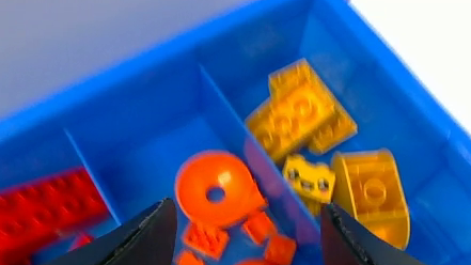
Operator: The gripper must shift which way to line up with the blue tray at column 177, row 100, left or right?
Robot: Left, no doubt.
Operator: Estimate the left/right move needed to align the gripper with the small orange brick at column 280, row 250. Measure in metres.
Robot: From here, 0.016 m to the right.
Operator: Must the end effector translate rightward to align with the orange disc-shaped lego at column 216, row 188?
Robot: nope
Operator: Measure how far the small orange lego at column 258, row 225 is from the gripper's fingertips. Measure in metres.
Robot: The fingertips are 0.118 m from the small orange lego at column 258, row 225.
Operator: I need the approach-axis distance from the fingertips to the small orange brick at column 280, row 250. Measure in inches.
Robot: Something like 1.5 in.
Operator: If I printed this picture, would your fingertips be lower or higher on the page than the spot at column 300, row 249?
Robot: In the picture, the fingertips appear higher than the spot at column 300, row 249.
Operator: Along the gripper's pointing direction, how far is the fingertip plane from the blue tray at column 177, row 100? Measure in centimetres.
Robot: The blue tray at column 177, row 100 is 11.3 cm ahead.
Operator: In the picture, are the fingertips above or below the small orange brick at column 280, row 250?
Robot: In the picture, the fingertips are above the small orange brick at column 280, row 250.
